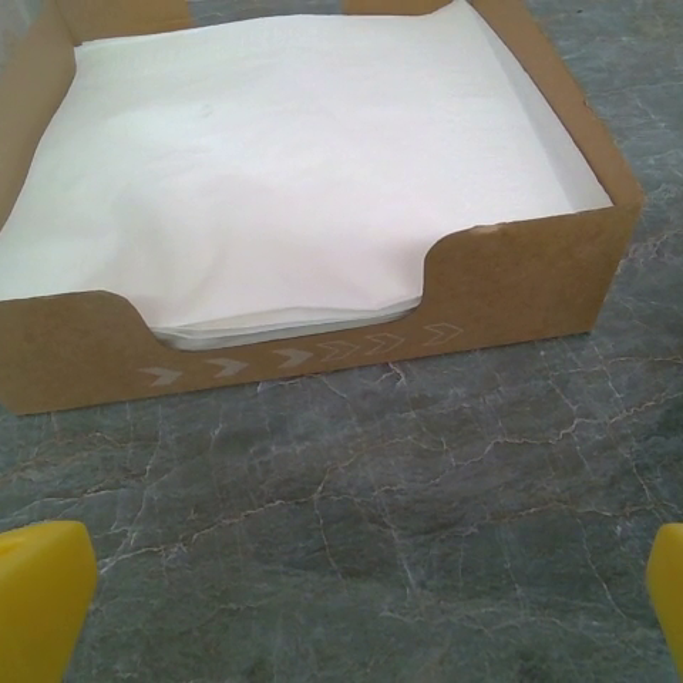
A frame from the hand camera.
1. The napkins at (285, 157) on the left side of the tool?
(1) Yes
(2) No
1
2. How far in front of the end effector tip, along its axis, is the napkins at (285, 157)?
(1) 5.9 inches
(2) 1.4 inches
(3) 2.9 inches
1
